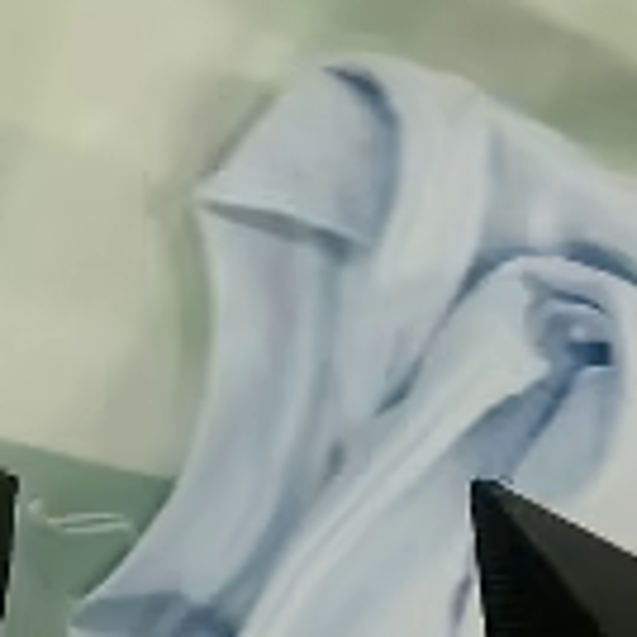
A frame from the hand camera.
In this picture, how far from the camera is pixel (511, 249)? 309 millimetres
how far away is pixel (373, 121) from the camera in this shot 280 millimetres
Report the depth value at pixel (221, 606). 318 millimetres
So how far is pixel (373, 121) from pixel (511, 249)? 56 millimetres
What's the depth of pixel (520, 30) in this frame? 284 millimetres
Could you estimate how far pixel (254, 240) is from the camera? 282 millimetres
